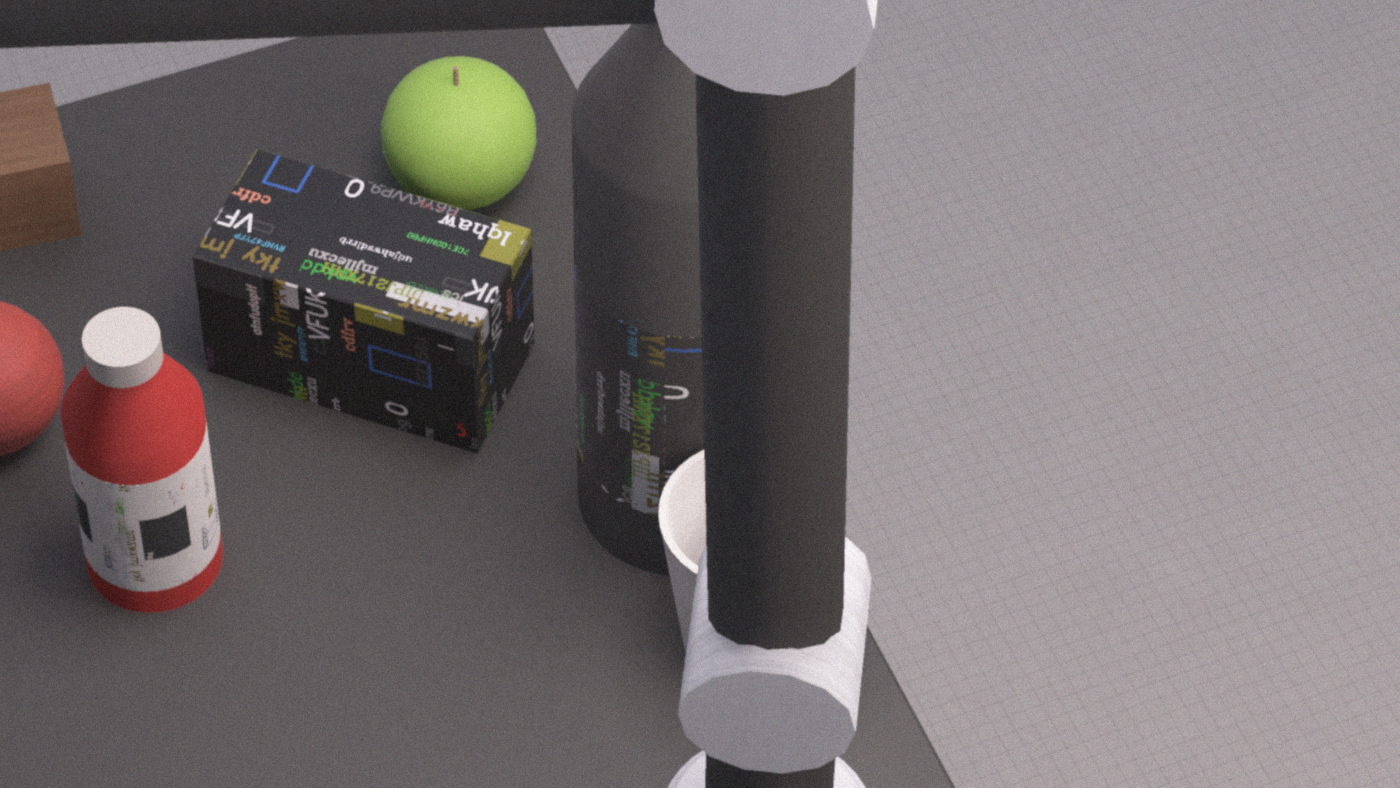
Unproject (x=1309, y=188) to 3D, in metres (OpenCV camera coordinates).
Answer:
(0.398, -0.134, 2.646)

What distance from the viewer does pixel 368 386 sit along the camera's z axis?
170.6 cm

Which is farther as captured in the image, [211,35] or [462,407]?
[462,407]

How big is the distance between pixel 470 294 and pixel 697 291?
0.165m

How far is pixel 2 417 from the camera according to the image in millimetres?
1672

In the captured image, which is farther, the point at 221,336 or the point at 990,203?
the point at 990,203

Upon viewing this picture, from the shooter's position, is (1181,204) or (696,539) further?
(1181,204)

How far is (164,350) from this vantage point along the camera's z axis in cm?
174.8

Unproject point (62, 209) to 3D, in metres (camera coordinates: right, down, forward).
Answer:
(-0.279, -0.081, 1.773)

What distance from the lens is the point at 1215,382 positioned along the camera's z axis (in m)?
2.542

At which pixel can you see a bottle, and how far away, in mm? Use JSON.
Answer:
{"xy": [141, 467], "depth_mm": 1586}

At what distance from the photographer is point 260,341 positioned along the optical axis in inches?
67.30

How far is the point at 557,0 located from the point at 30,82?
1.558 meters

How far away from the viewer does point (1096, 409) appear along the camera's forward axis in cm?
252.7

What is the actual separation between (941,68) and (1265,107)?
8.52 inches

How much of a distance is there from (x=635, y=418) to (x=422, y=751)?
15.9 cm

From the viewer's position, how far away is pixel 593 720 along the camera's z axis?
163.1 cm

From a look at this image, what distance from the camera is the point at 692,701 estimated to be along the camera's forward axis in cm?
144.5
